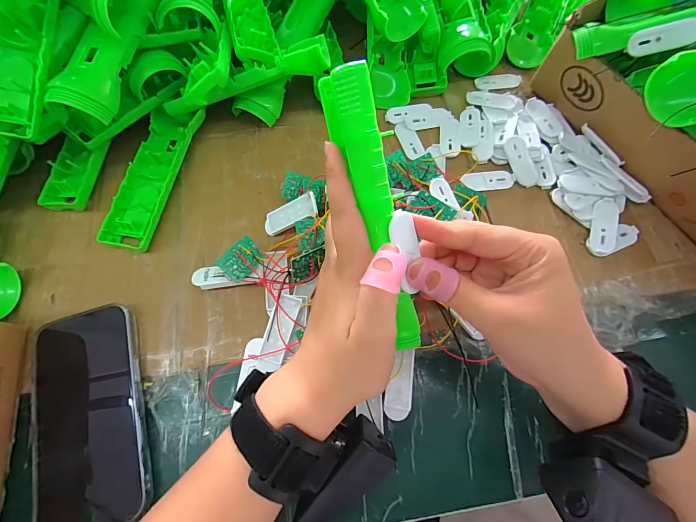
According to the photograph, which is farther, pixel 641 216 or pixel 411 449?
pixel 641 216

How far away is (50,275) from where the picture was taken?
11.71 inches

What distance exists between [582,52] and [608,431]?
11.91 inches

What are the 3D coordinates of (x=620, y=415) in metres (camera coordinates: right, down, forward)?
(0.142, 0.080, 0.190)

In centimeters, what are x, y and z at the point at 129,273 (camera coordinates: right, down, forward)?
(-19.2, 1.0, 30.0)

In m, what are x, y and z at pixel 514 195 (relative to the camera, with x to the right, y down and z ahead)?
(0.157, -0.063, 0.331)

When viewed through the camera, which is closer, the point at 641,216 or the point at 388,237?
the point at 388,237

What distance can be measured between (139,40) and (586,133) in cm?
41.8

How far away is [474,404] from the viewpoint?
0.274m

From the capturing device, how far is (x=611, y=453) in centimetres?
19.4

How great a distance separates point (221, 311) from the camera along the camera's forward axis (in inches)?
11.42

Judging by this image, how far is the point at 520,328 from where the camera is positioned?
0.184 m

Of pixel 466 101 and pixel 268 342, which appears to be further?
pixel 466 101

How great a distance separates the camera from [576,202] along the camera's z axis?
318mm

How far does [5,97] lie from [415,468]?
1.357 feet

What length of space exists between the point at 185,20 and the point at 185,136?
101 millimetres

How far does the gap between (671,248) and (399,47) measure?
1.051 feet

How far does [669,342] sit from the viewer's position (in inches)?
12.07

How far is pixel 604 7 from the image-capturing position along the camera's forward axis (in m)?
0.325

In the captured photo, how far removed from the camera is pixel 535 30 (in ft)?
1.326

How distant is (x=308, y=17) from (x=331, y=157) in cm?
25.2

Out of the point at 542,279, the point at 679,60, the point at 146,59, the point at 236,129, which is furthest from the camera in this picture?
the point at 236,129

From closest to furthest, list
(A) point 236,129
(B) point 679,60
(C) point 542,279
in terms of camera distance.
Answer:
(C) point 542,279, (B) point 679,60, (A) point 236,129
